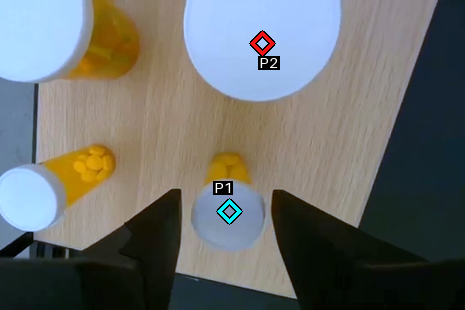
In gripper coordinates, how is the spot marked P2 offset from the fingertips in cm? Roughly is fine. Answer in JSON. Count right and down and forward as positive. {"right_cm": 1, "down_cm": -6, "forward_cm": -1}
